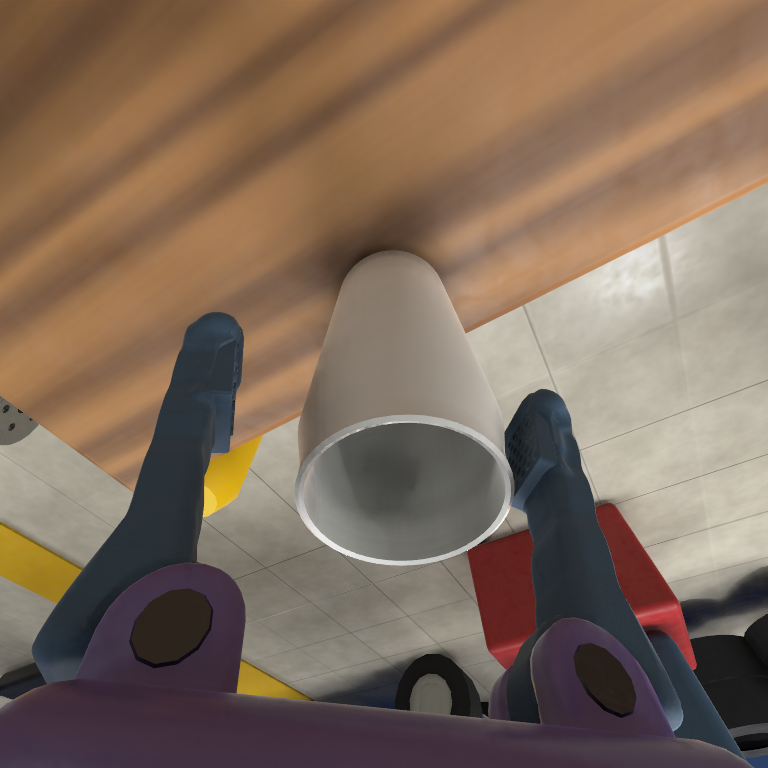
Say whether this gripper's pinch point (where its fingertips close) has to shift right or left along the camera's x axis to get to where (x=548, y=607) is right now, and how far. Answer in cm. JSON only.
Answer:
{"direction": "right", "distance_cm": 3.5}

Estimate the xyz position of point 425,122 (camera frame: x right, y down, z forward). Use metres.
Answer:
(0.022, -0.139, 0.194)

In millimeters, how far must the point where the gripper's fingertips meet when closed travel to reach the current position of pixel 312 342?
139

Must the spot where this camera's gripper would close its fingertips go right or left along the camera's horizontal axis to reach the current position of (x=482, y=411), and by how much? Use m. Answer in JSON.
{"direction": "right", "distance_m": 0.028}

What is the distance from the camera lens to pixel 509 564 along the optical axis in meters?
1.61

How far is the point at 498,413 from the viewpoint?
11.6 centimetres

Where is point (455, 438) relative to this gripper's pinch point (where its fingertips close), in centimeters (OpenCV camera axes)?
(3.2, 2.4, 2.8)

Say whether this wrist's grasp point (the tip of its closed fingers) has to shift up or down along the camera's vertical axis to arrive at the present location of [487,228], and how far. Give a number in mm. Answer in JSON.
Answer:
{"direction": "up", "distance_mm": 95}

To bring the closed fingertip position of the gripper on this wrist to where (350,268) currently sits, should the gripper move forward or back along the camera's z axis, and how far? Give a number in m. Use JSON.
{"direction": "forward", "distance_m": 0.098}

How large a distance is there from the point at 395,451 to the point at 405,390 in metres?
0.08

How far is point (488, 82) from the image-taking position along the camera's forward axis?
0.607 ft

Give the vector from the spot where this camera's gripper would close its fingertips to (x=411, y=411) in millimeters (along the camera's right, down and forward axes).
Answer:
(7, 7, -44)

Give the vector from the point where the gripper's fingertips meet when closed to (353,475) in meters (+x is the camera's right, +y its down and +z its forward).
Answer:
(-0.013, 0.038, 0.018)

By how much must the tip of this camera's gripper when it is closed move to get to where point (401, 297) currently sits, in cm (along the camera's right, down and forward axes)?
(0.7, -3.7, 1.7)

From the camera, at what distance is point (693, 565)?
1.87 meters

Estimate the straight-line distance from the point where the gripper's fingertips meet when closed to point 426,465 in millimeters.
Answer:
49

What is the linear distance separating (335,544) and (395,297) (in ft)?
0.32

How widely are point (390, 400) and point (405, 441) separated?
0.287 ft

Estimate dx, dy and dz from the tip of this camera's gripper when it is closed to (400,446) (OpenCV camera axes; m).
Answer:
(0.008, 0.030, 0.042)

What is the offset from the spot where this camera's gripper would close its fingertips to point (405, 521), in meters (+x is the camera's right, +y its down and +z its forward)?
(0.008, 0.052, 0.003)
